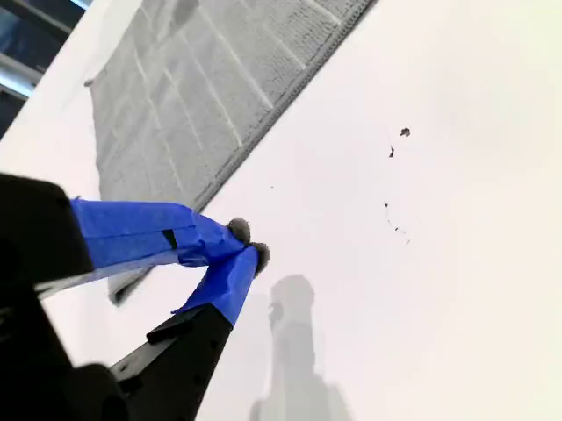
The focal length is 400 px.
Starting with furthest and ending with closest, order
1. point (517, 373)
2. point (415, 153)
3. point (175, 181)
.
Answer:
point (175, 181) → point (415, 153) → point (517, 373)

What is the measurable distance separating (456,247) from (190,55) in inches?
10.09

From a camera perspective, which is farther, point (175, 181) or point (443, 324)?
point (175, 181)

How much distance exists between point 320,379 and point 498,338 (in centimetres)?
6.4

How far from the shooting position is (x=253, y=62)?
0.24 metres

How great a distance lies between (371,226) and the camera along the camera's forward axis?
0.502 feet

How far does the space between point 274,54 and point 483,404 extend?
0.19 metres

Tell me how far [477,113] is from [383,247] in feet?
0.19

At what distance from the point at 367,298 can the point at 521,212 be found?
0.06 metres

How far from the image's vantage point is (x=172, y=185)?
0.865 ft

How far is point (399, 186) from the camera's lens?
149 mm

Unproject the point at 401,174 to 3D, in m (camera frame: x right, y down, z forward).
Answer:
(0.045, -0.013, 0.151)

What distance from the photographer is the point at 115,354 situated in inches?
9.63

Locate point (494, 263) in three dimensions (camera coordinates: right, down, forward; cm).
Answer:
(6.4, 1.6, 12.0)

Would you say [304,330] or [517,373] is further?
[304,330]

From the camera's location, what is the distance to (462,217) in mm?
131

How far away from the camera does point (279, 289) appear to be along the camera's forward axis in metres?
0.17

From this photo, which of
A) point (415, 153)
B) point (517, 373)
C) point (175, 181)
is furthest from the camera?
point (175, 181)

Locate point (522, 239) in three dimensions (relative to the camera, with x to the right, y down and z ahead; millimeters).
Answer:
(70, 9, 117)

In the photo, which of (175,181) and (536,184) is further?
(175,181)

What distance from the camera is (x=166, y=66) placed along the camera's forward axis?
335 mm

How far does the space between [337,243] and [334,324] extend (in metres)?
0.03

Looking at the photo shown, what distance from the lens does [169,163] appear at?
0.28 meters
